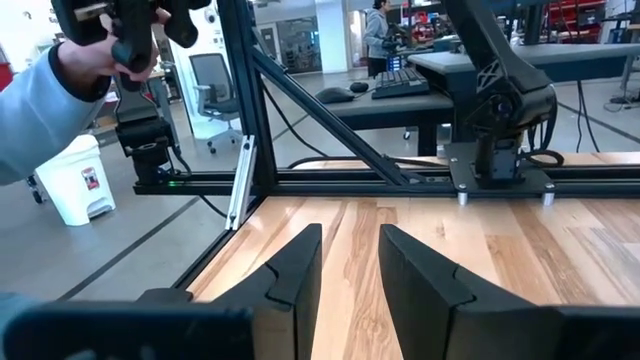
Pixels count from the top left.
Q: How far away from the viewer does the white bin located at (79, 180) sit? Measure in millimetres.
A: 2312mm
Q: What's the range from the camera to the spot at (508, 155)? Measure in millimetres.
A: 432mm
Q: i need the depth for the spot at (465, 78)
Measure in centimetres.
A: 74.6cm
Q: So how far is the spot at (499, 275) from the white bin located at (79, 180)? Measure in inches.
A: 108.7in
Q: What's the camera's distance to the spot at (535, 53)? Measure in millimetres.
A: 797mm
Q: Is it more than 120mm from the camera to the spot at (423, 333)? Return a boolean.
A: False
